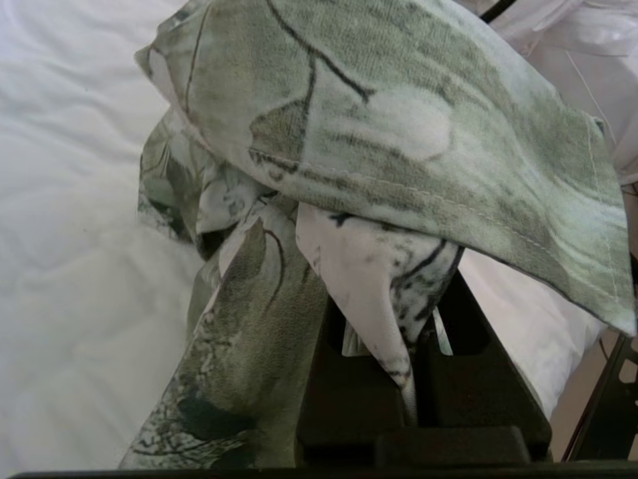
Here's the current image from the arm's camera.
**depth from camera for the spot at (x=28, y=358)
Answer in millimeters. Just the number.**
302

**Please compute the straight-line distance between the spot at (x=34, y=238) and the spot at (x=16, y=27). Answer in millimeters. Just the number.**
212

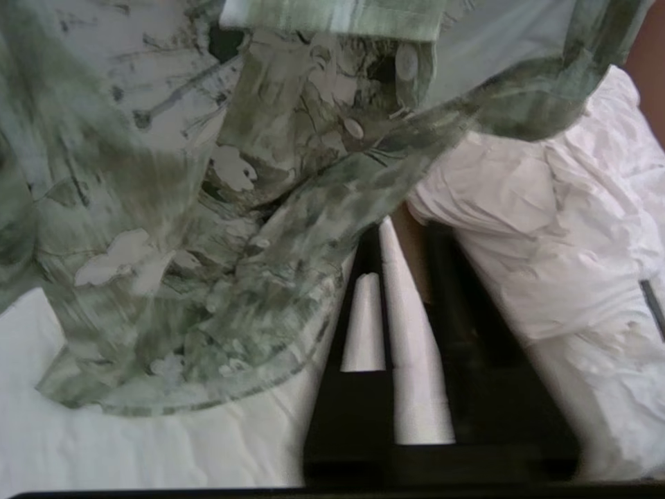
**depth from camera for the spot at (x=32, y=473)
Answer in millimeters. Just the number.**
480

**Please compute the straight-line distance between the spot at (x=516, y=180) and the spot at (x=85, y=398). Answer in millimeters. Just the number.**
1035

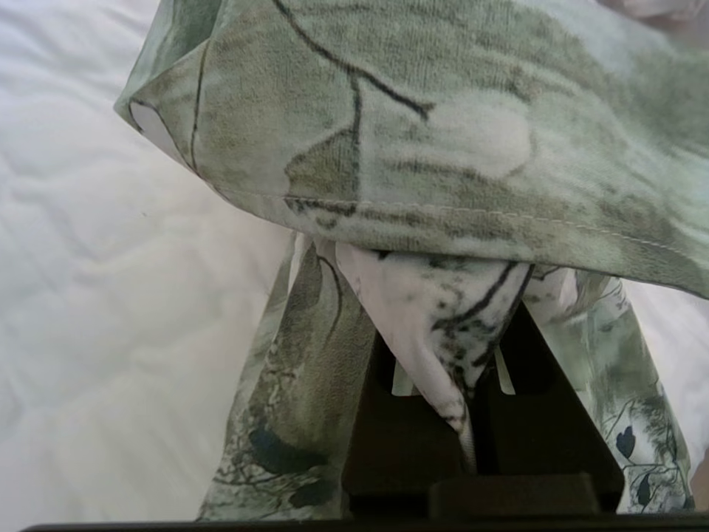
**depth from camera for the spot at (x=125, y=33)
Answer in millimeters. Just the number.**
379

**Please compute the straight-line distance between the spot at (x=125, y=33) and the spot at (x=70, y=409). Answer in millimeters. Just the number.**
274

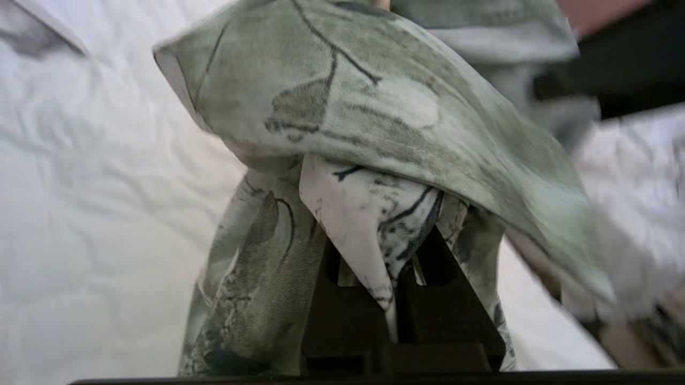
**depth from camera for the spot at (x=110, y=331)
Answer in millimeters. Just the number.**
298

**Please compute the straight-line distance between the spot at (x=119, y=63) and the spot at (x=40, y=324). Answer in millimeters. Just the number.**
388

